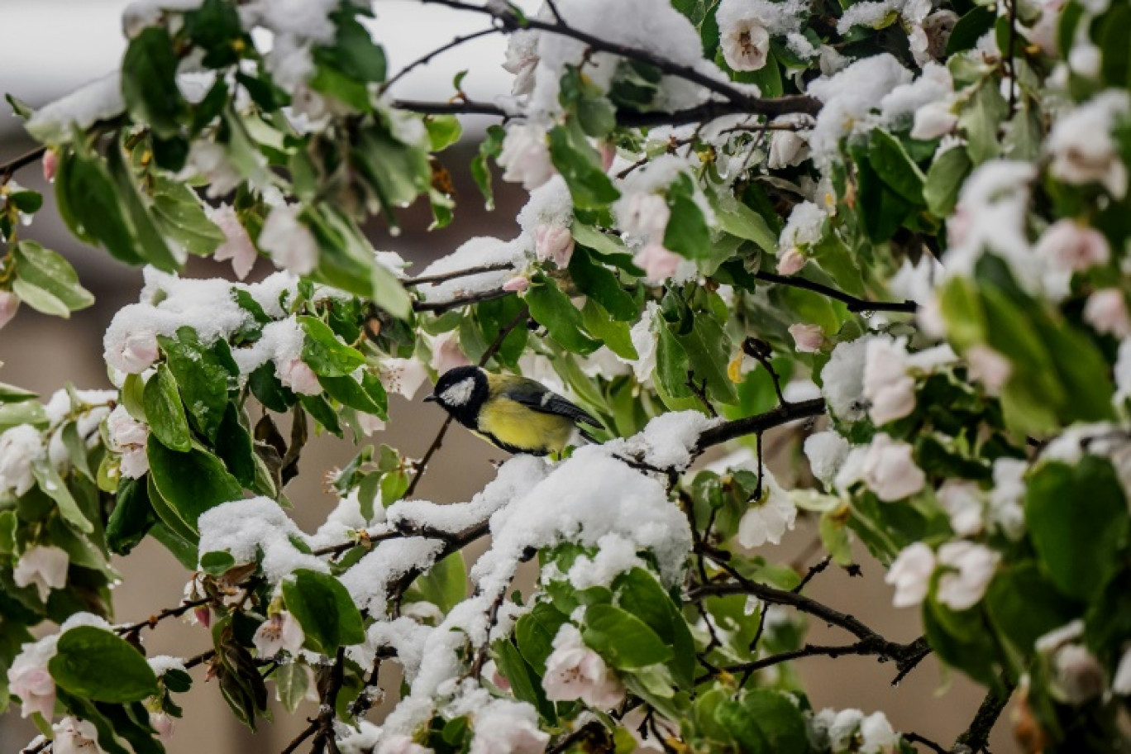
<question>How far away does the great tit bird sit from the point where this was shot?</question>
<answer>1.21 meters.</answer>
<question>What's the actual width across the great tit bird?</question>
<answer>0.05 meters.</answer>
